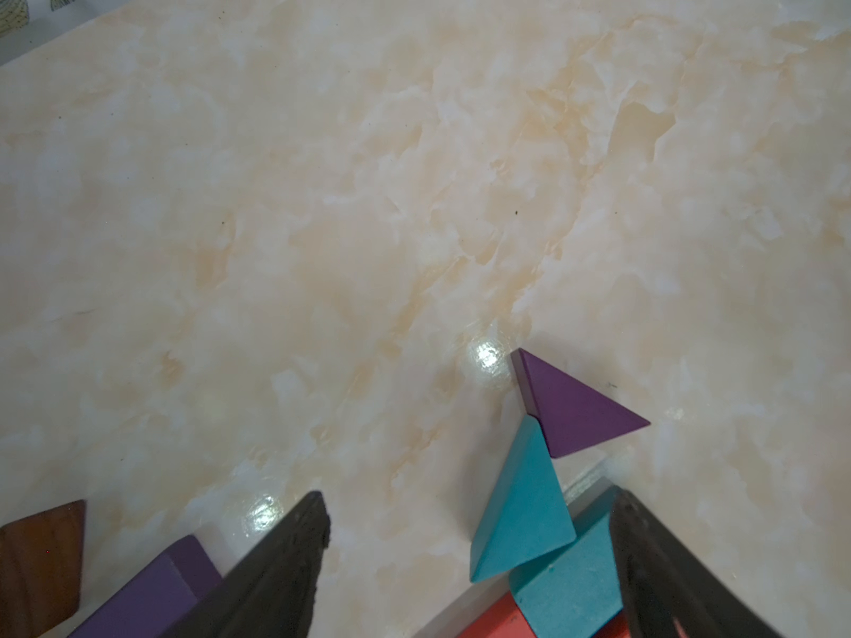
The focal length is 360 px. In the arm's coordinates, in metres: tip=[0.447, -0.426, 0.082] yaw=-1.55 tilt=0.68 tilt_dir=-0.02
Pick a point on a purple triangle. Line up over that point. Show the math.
Purple triangle: at (584, 419)
Where the gripper would land: (466, 464)
Gap right in the image ≈ 0.044 m
Gap up in the image ≈ 0.019 m
Image right, in the arm's axes = (cos(yaw), sin(yaw)) = (cos(-1.55), sin(-1.55)) = (0.021, -1.000)
Image up, in the arm's axes = (-sin(yaw), cos(yaw)) = (1.000, 0.021)
Move = gap right × image right + gap up × image up = 0.044 × (0.021, -1.000) + 0.019 × (1.000, 0.021) = (0.020, -0.044) m
Target = tip + move = (0.447, -0.426) + (0.020, -0.044) = (0.467, -0.470) m
Length of the move = √(0.020² + (-0.044)²) = 0.048 m
Already lined up (within 0.02 m)? 0.048 ≥ 0.02, so no
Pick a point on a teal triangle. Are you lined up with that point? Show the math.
Teal triangle: at (524, 528)
Where the gripper would land: (466, 464)
Gap right in the image ≈ 0.021 m
Gap up in the image ≈ -0.016 m
Image right, in the arm's axes = (cos(yaw), sin(yaw)) = (cos(-1.55), sin(-1.55)) = (0.021, -1.000)
Image up, in the arm's axes = (-sin(yaw), cos(yaw)) = (1.000, 0.021)
Move = gap right × image right + gap up × image up = 0.021 × (0.021, -1.000) + (-0.016) × (1.000, 0.021) = (-0.016, -0.021) m
Target = tip + move = (0.447, -0.426) + (-0.016, -0.021) = (0.431, -0.447) m
Length of the move = √((-0.016)² + (-0.021)²) = 0.026 m
Lined up (within 0.02 m)? 0.026 ≥ 0.02, so no
